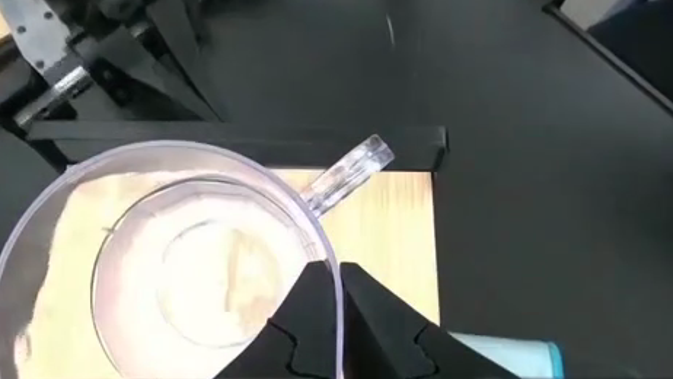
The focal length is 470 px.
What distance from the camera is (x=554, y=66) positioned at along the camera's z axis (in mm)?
464

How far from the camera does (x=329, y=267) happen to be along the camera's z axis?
102 millimetres

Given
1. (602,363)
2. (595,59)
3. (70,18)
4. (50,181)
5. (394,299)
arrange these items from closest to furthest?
(394,299) → (70,18) → (602,363) → (50,181) → (595,59)

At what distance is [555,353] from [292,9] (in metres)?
0.400

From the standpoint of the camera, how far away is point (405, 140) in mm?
223

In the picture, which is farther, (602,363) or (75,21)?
(602,363)

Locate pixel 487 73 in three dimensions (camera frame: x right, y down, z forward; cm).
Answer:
(14.0, -10.8, 46.2)

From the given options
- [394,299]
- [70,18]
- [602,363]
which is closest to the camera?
[394,299]

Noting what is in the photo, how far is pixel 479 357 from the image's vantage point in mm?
66

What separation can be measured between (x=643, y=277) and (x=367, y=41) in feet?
1.029

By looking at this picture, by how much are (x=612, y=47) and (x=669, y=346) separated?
53.7cm

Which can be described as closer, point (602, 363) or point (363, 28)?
point (602, 363)

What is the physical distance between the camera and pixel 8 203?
407mm

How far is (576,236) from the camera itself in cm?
39.2

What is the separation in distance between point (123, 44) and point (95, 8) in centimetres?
2.9

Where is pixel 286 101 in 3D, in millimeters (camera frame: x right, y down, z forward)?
(-50, -84, 454)

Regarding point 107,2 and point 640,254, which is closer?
point 107,2

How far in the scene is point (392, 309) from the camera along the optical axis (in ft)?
0.264

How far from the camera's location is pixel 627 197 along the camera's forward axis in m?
0.406

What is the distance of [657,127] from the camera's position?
433 millimetres

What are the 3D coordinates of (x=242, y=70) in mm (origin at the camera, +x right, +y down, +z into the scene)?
(-96, -119, 471)

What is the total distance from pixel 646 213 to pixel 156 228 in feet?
1.312
